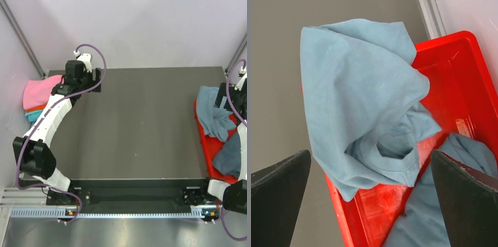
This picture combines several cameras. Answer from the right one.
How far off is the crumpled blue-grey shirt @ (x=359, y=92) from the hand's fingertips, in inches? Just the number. 5.8
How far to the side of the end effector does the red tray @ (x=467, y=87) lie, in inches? 6.8 to the right
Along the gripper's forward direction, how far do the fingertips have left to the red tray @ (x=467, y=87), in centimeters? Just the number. 20.3
